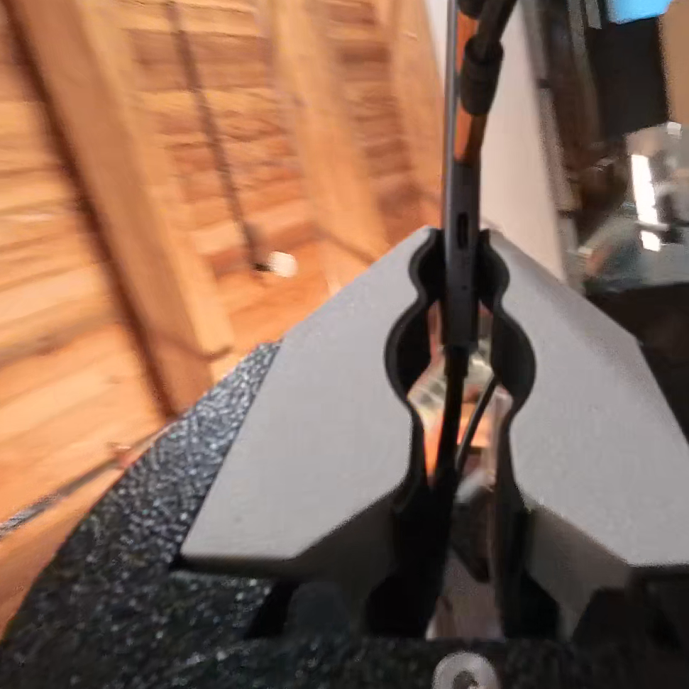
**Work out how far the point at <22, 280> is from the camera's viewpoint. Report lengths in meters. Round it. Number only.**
2.40

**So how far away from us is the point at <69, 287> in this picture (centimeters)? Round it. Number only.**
252

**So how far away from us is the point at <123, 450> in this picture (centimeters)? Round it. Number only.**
210

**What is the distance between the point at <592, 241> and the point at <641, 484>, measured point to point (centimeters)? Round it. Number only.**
442

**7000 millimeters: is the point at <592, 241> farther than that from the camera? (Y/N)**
N

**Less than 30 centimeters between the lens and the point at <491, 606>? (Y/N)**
N

